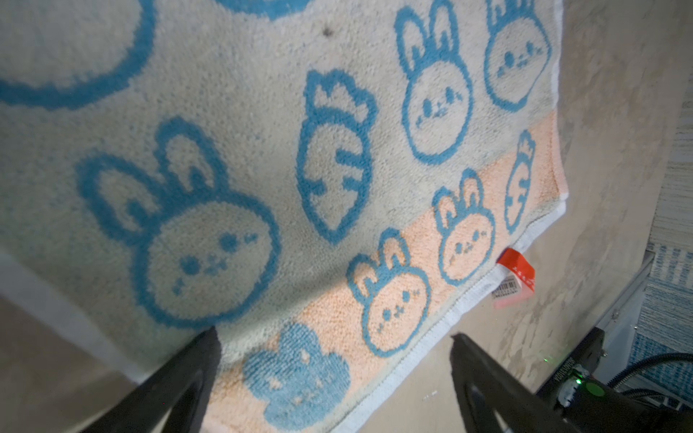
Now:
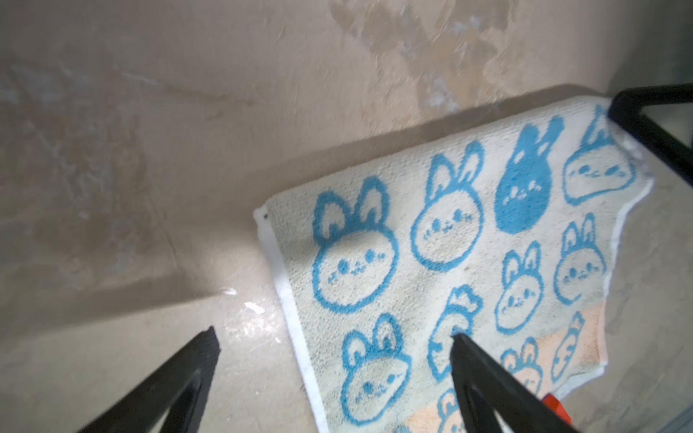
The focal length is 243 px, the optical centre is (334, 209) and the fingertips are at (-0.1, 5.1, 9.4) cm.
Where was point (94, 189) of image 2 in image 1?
out of view
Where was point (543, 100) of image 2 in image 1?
out of view
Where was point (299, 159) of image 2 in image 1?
out of view
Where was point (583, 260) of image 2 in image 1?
[520, 37]
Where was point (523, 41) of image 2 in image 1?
out of view
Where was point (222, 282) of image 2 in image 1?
out of view
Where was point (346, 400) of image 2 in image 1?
[150, 294]
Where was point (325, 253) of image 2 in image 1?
out of view
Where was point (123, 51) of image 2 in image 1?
out of view
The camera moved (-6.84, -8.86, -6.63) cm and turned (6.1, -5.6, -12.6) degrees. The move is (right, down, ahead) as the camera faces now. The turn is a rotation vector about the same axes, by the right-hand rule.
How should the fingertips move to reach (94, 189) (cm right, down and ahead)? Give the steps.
Same point in image 1: out of view, so can't triangulate
Estimated depth ≈ 9.1 cm
Right of the camera = (x − centre x) × depth ÷ focal length = (94 − 334) × 9.1 ÷ 243 = -9.0 cm
Down from the camera = (y − centre y) × depth ÷ focal length = (189 − 209) × 9.1 ÷ 243 = -0.7 cm
Offset = (right, down, depth) − fingertips = (-9.0, -0.7, 9.1) − (-0.1, 5.1, 9.4) = (-8.9, -5.8, -0.3) cm
Is that point where the fingertips would close? no
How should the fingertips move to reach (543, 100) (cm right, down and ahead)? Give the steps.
Same point in image 1: out of view, so can't triangulate
Estimated depth ≈ 15.1 cm
Right of the camera ≈ 13.1 cm
Down from the camera ≈ -6.4 cm
Offset = (right, down, depth) − fingertips = (13.1, -6.4, 15.1) − (-0.1, 5.1, 9.4) = (13.2, -11.5, 5.7) cm
Is that point where the fingertips would close? no
